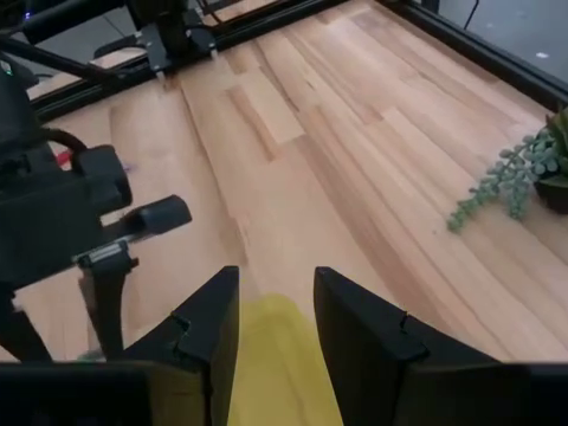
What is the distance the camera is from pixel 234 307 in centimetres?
8.7

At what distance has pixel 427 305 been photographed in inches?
13.80

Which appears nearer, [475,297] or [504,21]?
[475,297]

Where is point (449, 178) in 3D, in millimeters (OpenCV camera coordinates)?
(178, -38, 436)

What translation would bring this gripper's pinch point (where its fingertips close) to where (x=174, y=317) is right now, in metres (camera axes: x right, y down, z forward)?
(-0.020, 0.000, -0.039)

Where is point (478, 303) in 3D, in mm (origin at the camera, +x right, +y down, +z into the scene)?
(166, 78, 345)

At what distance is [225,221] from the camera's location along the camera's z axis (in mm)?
450

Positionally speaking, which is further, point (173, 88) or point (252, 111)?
point (173, 88)

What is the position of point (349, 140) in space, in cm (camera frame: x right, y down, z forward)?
(8.2, -9.3, 50.2)

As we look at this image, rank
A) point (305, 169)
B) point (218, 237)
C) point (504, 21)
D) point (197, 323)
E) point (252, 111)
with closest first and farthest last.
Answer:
point (197, 323), point (218, 237), point (305, 169), point (252, 111), point (504, 21)

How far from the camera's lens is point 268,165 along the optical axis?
1.633 ft

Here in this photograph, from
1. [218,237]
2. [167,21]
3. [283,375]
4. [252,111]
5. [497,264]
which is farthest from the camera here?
[167,21]

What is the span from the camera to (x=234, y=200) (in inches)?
18.43

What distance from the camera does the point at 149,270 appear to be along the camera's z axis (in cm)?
42.2

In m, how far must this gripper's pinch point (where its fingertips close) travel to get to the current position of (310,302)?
0.27

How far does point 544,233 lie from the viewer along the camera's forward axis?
1.237 feet

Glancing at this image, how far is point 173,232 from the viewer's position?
1.484ft

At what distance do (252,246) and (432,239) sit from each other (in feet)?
0.60

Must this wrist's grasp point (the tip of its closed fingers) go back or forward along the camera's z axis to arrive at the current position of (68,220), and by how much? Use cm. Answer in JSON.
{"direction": "forward", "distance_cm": 5.4}

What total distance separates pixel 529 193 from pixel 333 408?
0.29 meters

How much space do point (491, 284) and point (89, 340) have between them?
1.283 ft

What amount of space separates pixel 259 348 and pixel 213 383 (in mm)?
299

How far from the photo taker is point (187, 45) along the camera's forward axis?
695 millimetres

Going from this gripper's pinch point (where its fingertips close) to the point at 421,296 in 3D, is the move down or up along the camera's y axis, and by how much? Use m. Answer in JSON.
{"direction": "down", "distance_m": 0.055}

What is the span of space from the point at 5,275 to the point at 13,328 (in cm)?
5.8

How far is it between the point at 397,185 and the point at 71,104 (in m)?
0.60

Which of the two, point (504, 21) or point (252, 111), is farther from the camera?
point (504, 21)
